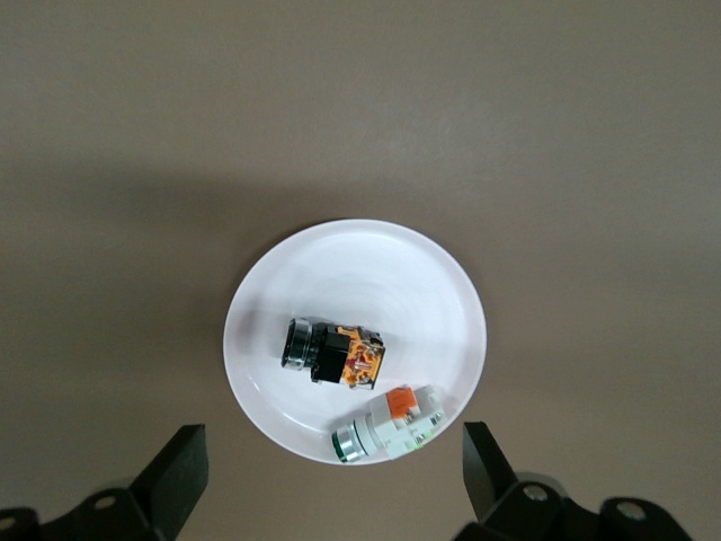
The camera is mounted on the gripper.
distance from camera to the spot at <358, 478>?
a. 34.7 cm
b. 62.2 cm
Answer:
a
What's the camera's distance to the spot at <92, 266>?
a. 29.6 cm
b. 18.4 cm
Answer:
a
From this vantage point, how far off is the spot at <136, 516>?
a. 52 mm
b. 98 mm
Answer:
b
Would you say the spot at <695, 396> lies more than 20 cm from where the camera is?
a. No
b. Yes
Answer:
b
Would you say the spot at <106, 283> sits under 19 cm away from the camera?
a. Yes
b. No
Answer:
b
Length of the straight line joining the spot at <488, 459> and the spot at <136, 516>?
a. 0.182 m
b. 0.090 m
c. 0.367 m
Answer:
b
